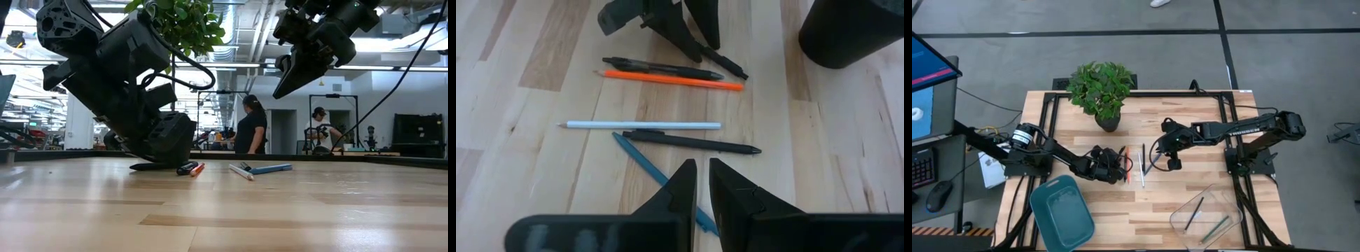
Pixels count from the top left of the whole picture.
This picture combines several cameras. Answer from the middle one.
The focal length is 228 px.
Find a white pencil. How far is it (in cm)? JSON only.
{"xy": [641, 125], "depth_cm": 24.1}
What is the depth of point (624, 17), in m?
0.202
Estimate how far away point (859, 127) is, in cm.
27.1
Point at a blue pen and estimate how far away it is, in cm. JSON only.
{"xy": [656, 175], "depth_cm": 22.3}
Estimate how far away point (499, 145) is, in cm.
22.4
